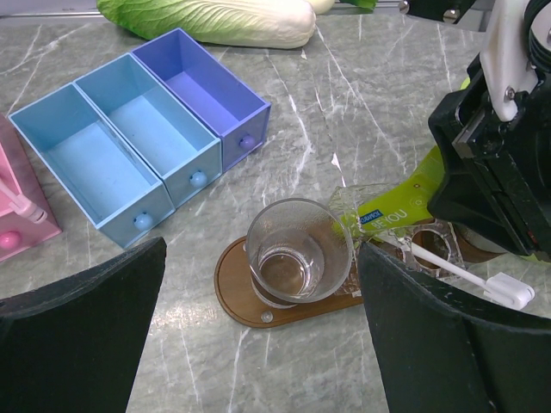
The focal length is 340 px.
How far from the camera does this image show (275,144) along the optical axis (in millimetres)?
457

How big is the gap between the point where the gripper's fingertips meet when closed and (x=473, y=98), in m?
0.118

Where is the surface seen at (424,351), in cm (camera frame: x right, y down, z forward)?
(3.7, 3.5, 8.2)

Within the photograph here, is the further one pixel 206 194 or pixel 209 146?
pixel 206 194

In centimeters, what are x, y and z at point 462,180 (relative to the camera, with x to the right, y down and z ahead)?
(11.1, -1.7, 19.7)

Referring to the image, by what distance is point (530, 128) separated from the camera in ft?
0.459

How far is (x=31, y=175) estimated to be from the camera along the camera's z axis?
377 mm

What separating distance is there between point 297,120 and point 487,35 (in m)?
0.354

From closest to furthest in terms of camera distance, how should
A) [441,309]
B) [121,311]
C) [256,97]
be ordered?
[441,309]
[121,311]
[256,97]

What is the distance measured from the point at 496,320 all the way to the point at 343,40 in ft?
1.890

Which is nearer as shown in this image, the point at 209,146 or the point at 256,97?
the point at 209,146

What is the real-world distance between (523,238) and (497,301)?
0.343 ft

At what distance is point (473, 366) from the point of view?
0.062 m

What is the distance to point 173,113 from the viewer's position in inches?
16.18

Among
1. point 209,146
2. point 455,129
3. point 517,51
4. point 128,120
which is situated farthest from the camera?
point 128,120

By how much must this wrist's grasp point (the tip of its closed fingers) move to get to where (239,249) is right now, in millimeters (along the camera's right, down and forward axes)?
(-31, 27, 216)

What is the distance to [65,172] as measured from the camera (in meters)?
0.400

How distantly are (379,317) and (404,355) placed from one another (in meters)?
0.023

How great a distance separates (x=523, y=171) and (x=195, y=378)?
12.82 inches

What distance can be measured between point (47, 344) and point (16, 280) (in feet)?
1.180

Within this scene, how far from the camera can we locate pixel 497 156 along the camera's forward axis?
138 millimetres

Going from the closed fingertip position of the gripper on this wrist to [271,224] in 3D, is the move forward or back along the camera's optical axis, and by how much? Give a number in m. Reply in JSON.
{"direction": "forward", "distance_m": 0.140}

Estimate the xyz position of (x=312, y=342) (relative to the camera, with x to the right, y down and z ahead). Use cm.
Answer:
(4.1, 14.3, 36.1)

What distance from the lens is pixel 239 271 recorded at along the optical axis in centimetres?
35.7

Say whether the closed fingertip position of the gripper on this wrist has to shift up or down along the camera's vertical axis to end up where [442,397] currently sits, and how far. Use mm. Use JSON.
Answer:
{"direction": "down", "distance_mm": 25}

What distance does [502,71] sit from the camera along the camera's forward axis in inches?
5.21
